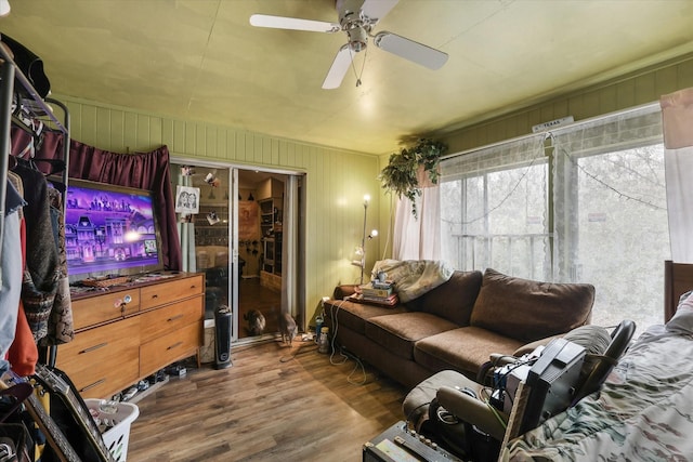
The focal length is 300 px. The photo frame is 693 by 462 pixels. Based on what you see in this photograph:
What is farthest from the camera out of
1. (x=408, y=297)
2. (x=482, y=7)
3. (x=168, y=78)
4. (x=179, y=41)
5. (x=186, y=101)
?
(x=408, y=297)

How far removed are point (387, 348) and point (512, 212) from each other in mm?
1671

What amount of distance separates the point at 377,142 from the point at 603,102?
85.9 inches

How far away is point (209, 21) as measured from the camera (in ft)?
5.26

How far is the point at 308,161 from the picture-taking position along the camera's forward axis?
12.4 ft

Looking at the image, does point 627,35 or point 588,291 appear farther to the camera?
point 588,291

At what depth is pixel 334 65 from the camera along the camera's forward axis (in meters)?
1.67

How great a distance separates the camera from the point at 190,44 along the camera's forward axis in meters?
1.81

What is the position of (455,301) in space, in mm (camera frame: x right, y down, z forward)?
(1014, 656, 2828)

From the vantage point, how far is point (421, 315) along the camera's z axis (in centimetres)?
291

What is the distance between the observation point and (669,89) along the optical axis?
6.39ft

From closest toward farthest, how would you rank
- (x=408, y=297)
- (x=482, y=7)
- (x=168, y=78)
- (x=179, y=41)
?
(x=482, y=7) < (x=179, y=41) < (x=168, y=78) < (x=408, y=297)

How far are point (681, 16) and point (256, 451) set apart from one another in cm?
331

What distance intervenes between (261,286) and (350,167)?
9.50 ft

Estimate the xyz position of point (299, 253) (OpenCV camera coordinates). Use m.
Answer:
(-0.60, 0.29, 3.84)

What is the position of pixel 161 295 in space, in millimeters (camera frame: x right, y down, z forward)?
(-1478, 520, 2430)

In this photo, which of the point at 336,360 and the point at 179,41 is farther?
the point at 336,360

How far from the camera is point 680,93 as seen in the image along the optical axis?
184 centimetres

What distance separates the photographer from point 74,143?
239 centimetres

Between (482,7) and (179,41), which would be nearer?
(482,7)

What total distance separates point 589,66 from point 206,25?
243 cm

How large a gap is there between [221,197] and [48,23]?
1.85 m

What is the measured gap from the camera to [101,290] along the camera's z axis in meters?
1.99
